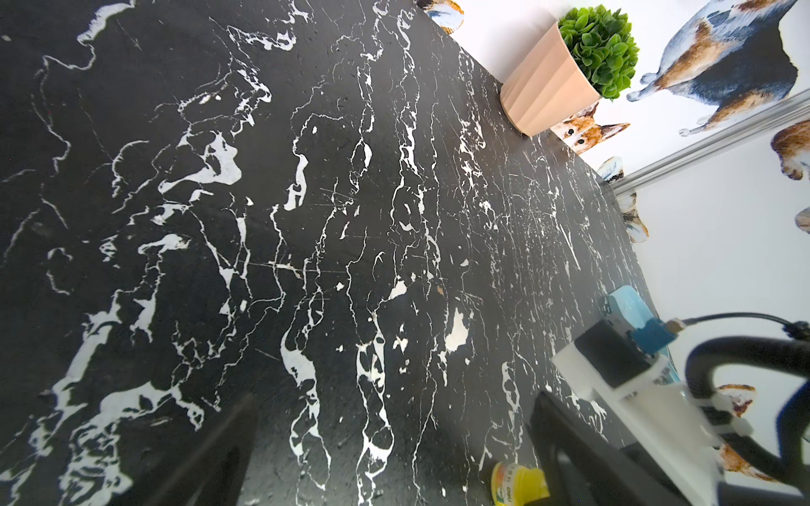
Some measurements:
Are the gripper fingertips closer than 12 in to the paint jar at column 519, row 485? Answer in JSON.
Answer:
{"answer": true}
